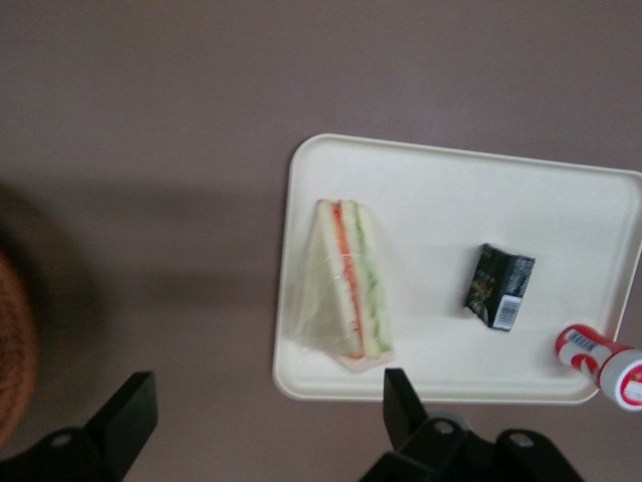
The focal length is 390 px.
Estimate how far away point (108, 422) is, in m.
0.110
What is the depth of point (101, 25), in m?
0.325
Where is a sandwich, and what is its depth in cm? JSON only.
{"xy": [346, 291], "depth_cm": 33.7}
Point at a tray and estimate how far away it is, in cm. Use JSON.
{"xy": [452, 373], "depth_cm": 43.2}
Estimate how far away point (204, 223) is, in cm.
36.8
